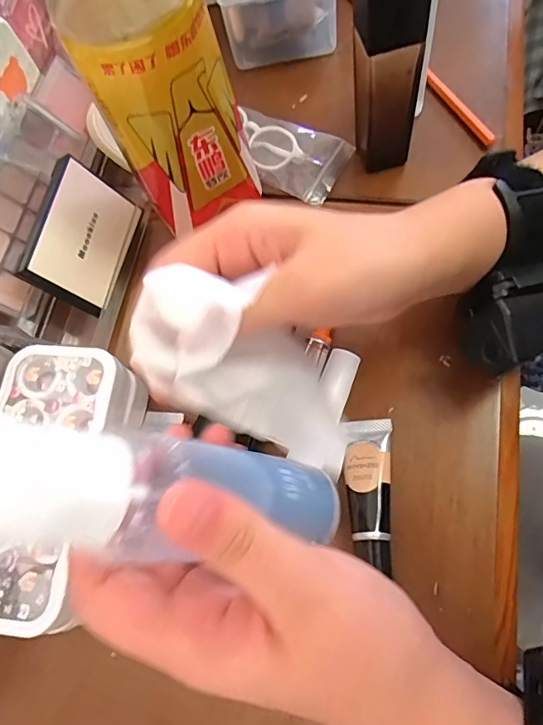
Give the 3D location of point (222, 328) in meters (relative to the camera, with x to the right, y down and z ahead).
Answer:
(-0.018, -0.013, 0.188)

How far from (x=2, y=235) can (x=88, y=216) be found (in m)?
0.049

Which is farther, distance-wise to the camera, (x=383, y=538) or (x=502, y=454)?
(x=502, y=454)

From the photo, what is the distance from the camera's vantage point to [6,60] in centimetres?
29.6

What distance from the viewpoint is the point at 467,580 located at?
0.238 meters

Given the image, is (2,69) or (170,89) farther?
(2,69)

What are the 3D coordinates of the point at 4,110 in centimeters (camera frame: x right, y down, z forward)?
(-16.2, -15.3, 30.1)

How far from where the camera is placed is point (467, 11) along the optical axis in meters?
0.368

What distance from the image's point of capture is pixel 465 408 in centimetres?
27.0

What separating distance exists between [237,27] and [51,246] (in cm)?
23.8

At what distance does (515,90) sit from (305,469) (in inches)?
13.06

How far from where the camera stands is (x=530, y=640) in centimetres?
66.7

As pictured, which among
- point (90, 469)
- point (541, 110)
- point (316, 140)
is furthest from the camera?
point (541, 110)

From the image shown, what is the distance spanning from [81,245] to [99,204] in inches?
1.22

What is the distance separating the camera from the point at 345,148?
13.04 inches

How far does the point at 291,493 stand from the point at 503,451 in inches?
5.61

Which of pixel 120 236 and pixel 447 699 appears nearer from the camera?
pixel 447 699

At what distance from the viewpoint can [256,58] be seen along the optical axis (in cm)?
38.7

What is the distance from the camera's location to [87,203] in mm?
301

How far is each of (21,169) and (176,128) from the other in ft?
0.400

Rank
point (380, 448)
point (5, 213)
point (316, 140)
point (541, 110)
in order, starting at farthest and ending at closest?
point (541, 110), point (316, 140), point (5, 213), point (380, 448)

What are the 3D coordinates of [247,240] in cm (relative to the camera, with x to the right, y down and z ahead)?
(-0.9, -4.9, 19.7)

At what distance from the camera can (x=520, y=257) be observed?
9.03 inches
